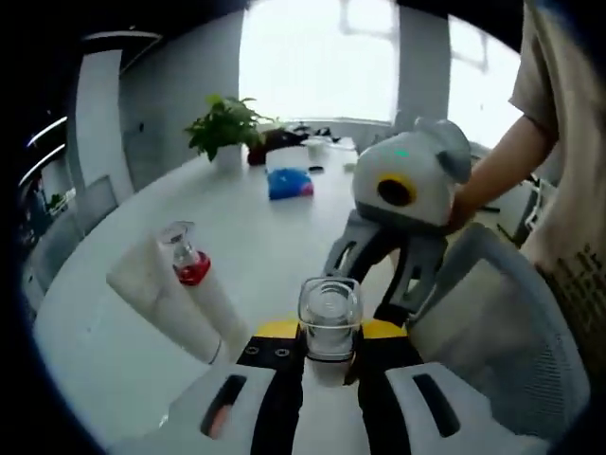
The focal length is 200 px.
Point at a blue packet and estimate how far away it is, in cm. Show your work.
Pixel: (289, 182)
Endpoints: (268, 185), (310, 179)
Size in the image = sqrt((310 - 268)^2 + (185 - 179)^2) = 42 px
Physical size ≈ 12.2 cm
Depth = focal length * physical size / size in the image = 200 * 12.2 / 42 = 58.1 cm
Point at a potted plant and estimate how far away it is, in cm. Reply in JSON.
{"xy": [220, 133], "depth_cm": 65.7}
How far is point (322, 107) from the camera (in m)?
1.858
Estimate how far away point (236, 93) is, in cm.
169.9
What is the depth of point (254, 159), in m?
0.870
